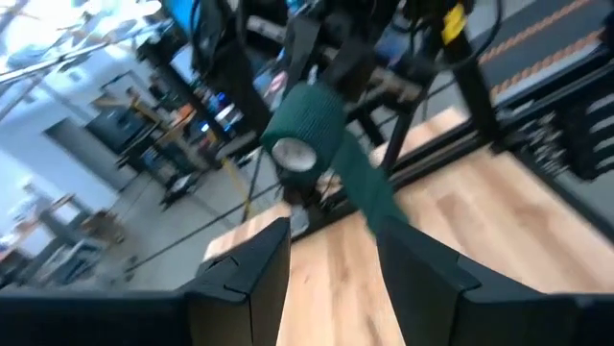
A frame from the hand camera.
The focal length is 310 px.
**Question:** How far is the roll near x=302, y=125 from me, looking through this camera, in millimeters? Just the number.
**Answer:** 200

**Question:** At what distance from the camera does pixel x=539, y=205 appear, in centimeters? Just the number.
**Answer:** 42.7

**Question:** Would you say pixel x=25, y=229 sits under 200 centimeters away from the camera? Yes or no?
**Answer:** No

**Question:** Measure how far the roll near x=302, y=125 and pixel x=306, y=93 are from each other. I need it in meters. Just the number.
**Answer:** 0.029

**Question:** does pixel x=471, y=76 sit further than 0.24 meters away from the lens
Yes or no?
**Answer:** Yes

